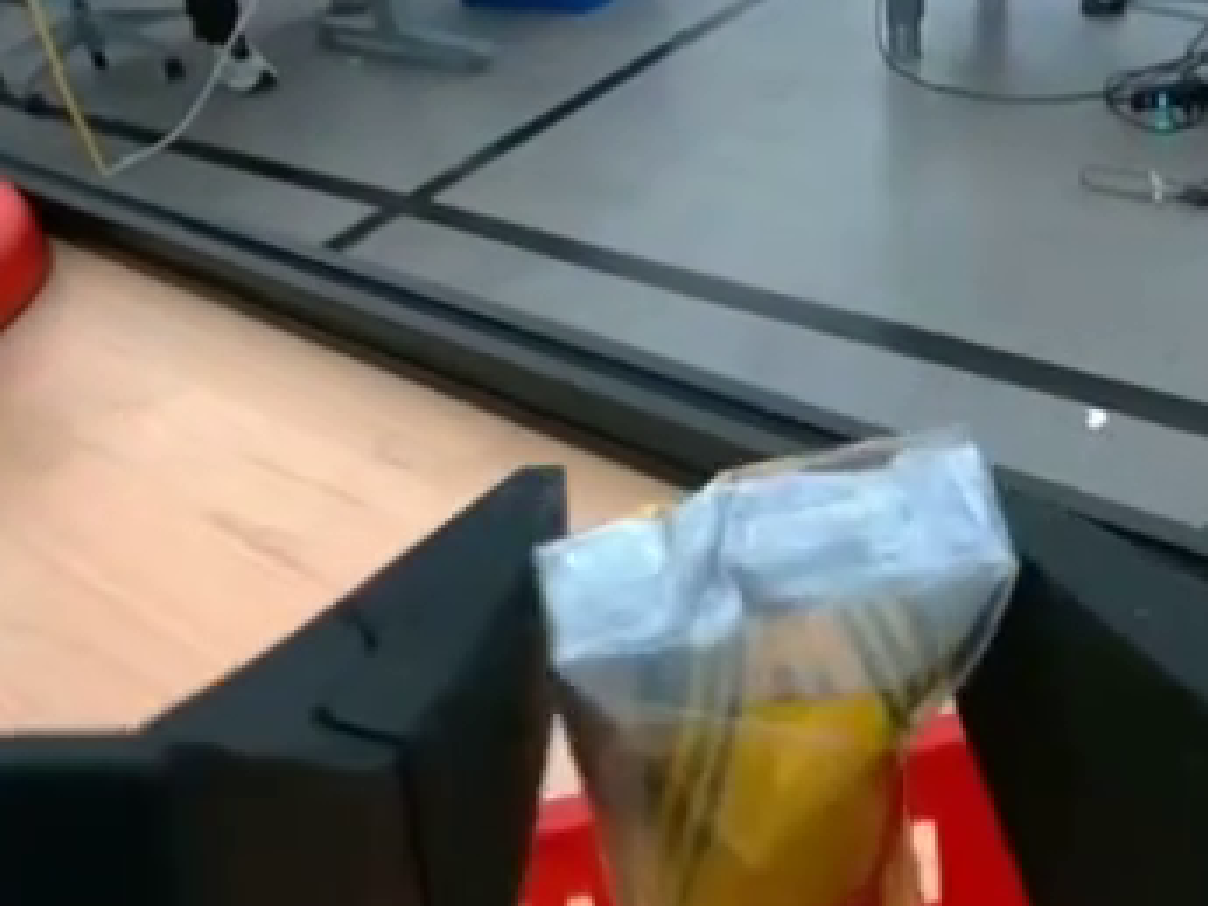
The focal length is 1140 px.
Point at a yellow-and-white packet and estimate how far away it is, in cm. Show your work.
Pixel: (779, 641)
Edge pixels: (569, 734), (968, 677)
Apparent size = sqrt((968 - 569)**2 + (734 - 677)**2) = 403 px
Physical size ~ 2.9 cm
Depth = focal length * physical size / apparent size = 1140 * 2.9 / 403 = 8.2 cm
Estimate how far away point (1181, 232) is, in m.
1.903
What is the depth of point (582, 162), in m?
2.433
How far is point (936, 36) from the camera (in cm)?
274.5
